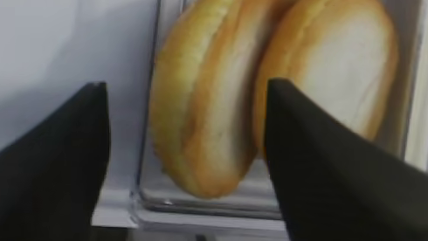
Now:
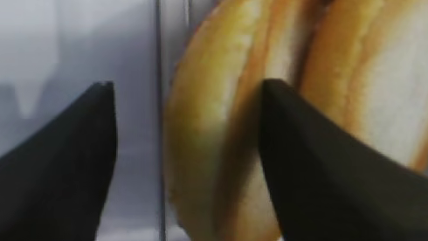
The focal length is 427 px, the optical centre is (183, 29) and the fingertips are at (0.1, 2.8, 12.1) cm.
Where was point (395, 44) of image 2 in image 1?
[332, 41]
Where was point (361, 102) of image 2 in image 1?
[302, 76]
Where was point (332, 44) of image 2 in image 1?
[284, 32]
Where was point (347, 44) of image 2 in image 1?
[294, 32]
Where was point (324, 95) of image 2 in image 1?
[273, 67]
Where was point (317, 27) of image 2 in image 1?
[277, 25]
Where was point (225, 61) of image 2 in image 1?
[206, 21]
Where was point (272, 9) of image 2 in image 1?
out of view
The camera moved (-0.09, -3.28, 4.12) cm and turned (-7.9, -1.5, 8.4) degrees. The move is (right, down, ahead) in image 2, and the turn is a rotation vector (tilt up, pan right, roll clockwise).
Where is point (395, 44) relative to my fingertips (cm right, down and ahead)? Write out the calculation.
Same point in image 1: (332, 41)
Lens distortion: small
Without the rotation = (332, 41) rotated by (7.9, 1.5, -8.4) degrees = (342, -41)
Parallax in y = -41 - 44 = -85 px
Pixels from centre = -41 - 29 = -70 px
Depth = (focal length × move down - pixels from centre × move ahead) / parallax = (427 × (-3.28) - (-70) × 4.12) / (-85) = (-1400.56 - (-288.4)) / (-85) = -1112.16 / (-85) = 13.1 cm
Right of the camera = (x - centre x) × depth / focal length = (395 - 183) × 13.1 / 427 = 6.5 cm
Down from the camera = (y - centre y) × depth / focal length = (44 - 29) × 13.1 / 427 = 0.5 cm
Offset = (right, down, depth) - fingertips = (6.5, 0.5, 13.1) - (0.1, 2.8, 12.1) = (6.4, -2.3, 1.0) cm
Is that point where the fingertips would close? no
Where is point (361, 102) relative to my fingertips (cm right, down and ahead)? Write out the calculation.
Same point in image 1: (302, 76)
Lens distortion: small
Without the rotation = (302, 76) rotated by (7.9, 1.5, -8.4) degrees = (315, -2)
Parallax in y = -2 - 102 = -104 px
Pixels from centre = -2 - 29 = -31 px
Depth = (focal length × move down - pixels from centre × move ahead) / parallax = (427 × (-3.28) - (-31) × 4.12) / (-104) = (-1400.56 - (-127.72)) / (-104) = -1272.84 / (-104) = 12.2 cm
Right of the camera = (x - centre x) × depth / focal length = (361 - 183) × 12.2 / 427 = 5.1 cm
Down from the camera = (y - centre y) × depth / focal length = (102 - 29) × 12.2 / 427 = 2.1 cm
Offset = (right, down, depth) - fingertips = (5.1, 2.1, 12.2) - (0.1, 2.8, 12.1) = (5.0, -0.7, 0.1) cm
Is that point where the fingertips would close? maybe
